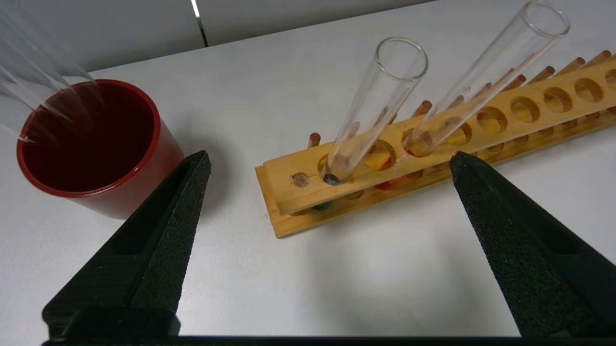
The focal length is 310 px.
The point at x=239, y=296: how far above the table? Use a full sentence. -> Measured up from the table, the point at x=239, y=296 is at 0.0 cm.
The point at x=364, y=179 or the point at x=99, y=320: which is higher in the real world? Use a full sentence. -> Of the point at x=364, y=179 and the point at x=99, y=320, the point at x=99, y=320 is higher.
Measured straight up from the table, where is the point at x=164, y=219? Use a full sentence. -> The point at x=164, y=219 is 17.8 cm above the table.
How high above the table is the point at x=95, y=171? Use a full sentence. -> The point at x=95, y=171 is 3.5 cm above the table.
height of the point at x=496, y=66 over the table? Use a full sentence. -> Measured up from the table, the point at x=496, y=66 is at 16.6 cm.
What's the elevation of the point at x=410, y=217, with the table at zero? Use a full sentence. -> Measured up from the table, the point at x=410, y=217 is at 0.0 cm.
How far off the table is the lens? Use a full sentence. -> The camera is 26.5 cm above the table.
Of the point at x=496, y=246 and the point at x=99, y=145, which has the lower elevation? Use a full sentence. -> The one that's lower is the point at x=99, y=145.
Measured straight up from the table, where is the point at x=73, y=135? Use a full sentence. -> The point at x=73, y=135 is 6.4 cm above the table.
